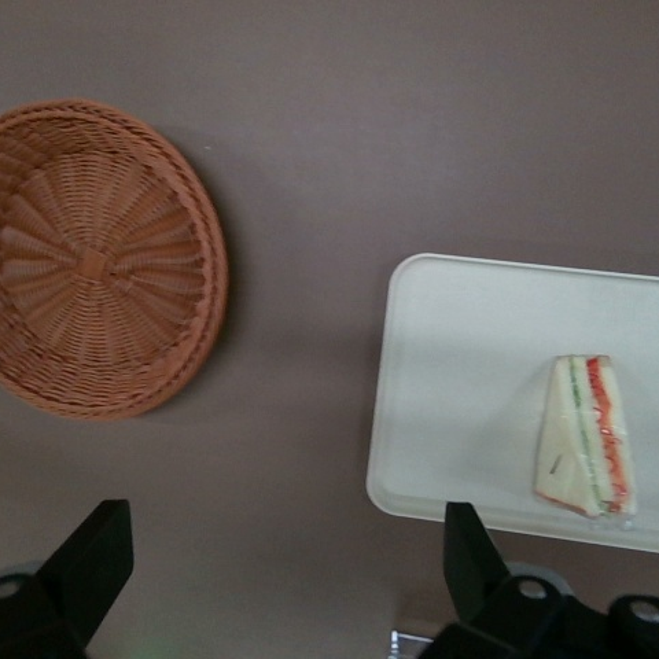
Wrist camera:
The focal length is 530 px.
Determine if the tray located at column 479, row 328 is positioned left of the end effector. No.
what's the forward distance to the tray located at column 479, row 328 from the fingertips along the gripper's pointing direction Approximately 13.6 in.
